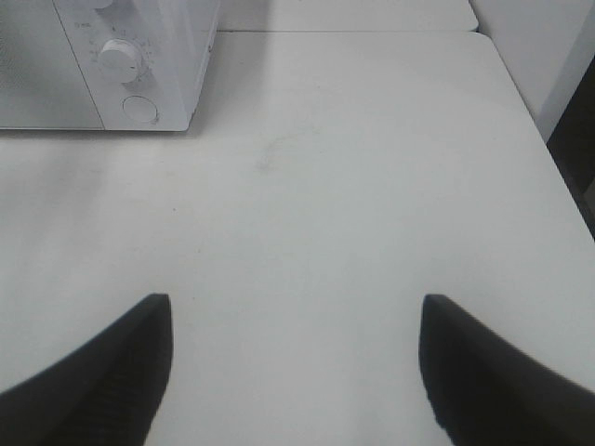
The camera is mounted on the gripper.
### what's the forward distance to the microwave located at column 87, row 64 from the fingertips along the tool axis
A: 626 millimeters B: 376 millimeters
B: 376 millimeters

### How far to the side of the end effector does the microwave lie?
A: right by 196 millimeters B: left by 196 millimeters
B: left by 196 millimeters

### Which direction and how far sideways to align the fingertips with the round white button located at column 139, row 109?
A: left by 159 millimeters B: right by 159 millimeters
A: left by 159 millimeters

### Looking at this wrist-camera photo, should the end effector go up or down to be pointed right at the microwave?
A: up B: down
A: up

### Robot, how far forward along the gripper's axis is the round white button located at column 139, row 109 from your fingertips?
A: 400 millimeters B: 830 millimeters
A: 400 millimeters

